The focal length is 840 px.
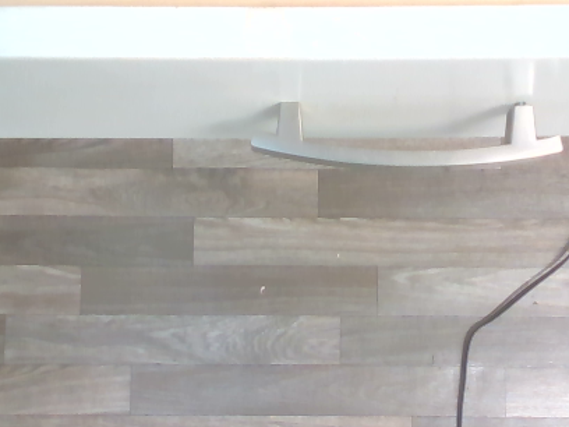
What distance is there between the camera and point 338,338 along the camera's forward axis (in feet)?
3.639

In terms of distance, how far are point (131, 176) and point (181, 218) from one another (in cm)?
8.9

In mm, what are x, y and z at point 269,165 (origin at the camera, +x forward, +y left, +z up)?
(1144, 20, 65)

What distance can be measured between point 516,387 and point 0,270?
2.293 ft

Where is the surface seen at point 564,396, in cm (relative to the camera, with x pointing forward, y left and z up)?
(109.3, -36.4, -23.9)

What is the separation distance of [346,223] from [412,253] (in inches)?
3.76

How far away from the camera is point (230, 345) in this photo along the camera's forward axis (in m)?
1.112

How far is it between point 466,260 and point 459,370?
5.74 inches

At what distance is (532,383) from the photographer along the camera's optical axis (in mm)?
1096

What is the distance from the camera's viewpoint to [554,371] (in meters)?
1.097

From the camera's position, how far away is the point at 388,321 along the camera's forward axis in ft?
3.644

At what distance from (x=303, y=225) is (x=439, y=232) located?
18.3 centimetres

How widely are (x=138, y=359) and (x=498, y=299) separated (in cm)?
48.2

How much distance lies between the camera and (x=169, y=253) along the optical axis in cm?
113.1

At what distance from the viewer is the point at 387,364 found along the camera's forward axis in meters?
1.103

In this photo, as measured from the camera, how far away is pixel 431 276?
3.666 feet

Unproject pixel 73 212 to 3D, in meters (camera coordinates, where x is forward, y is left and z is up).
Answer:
(1.142, 0.283, 0.001)

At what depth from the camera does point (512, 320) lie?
1.107 meters
